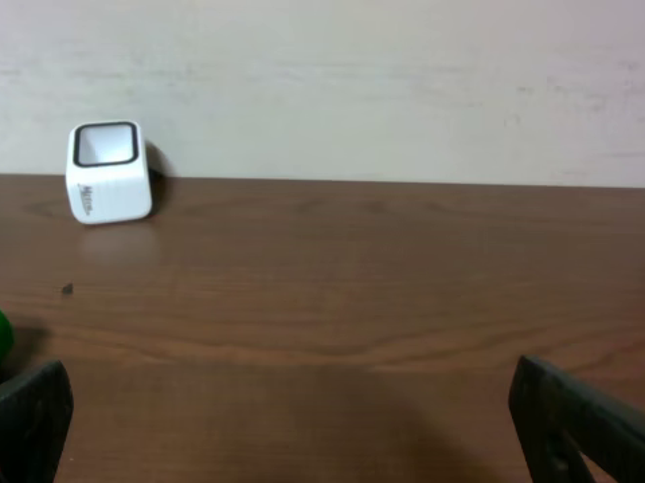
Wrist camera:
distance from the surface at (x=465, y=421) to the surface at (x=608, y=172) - 48.6 centimetres
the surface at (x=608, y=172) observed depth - 61.3 centimetres
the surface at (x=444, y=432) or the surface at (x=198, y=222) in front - the surface at (x=444, y=432)
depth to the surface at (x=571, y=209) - 55.8 centimetres
